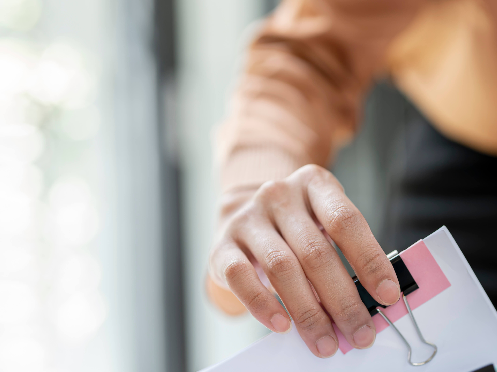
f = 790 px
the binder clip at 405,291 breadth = 29 mm
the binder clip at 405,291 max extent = 59 mm
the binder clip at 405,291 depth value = 407 mm
